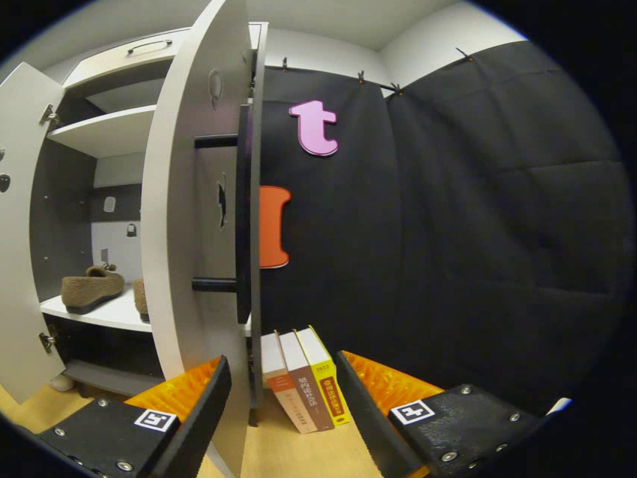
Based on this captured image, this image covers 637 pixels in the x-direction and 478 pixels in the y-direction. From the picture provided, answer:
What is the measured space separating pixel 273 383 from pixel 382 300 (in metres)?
0.626

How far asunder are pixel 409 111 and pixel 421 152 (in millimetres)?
278

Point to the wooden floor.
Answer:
(304,464)

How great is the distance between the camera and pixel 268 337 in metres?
0.504

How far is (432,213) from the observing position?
88.6 centimetres

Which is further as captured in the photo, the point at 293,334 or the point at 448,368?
the point at 448,368

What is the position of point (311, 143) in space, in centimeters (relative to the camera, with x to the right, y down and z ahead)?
(-1.5, -40.6, 83.8)

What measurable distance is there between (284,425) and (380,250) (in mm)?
727

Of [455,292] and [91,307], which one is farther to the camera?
[455,292]

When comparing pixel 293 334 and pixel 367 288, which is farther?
pixel 367 288

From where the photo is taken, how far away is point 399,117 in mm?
1004

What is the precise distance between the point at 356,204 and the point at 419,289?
1.508 ft

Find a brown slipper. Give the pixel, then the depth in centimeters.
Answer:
(92, 288), 29.7 centimeters

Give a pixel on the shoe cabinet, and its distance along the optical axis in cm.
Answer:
(109, 130), 32.6 cm

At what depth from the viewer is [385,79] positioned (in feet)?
3.466

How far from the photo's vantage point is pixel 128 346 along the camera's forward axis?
44.3 cm

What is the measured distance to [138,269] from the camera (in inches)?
20.46

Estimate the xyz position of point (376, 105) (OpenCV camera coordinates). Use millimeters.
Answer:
(310, -716, 970)

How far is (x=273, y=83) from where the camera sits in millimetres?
834

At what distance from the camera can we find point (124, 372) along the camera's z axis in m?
0.328
